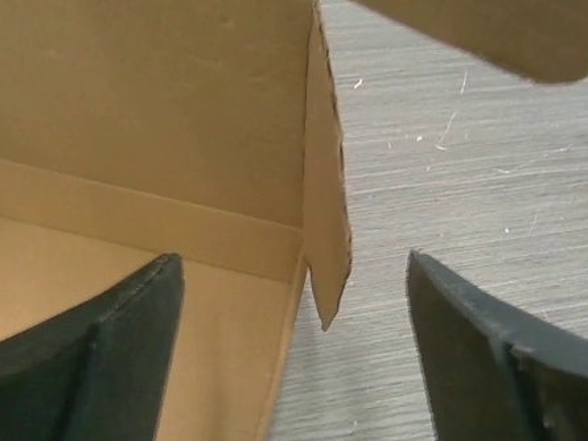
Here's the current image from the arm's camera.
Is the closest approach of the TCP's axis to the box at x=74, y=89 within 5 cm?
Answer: no
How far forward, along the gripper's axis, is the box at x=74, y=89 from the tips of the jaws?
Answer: 0.069 m
